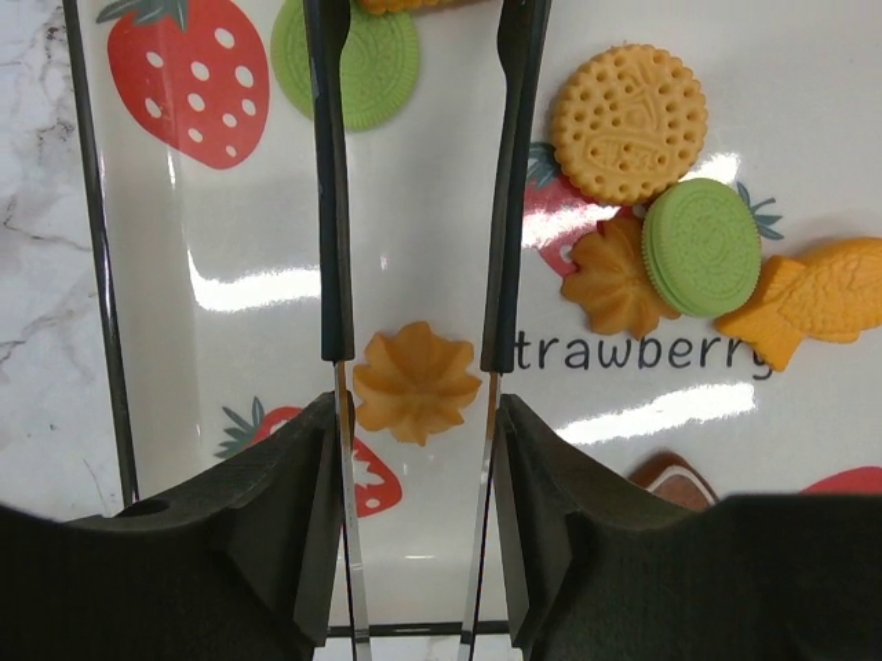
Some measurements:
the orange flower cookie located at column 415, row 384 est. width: 3.7 cm
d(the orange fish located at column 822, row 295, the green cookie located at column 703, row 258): 4.4 cm
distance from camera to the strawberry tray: 17.5 cm
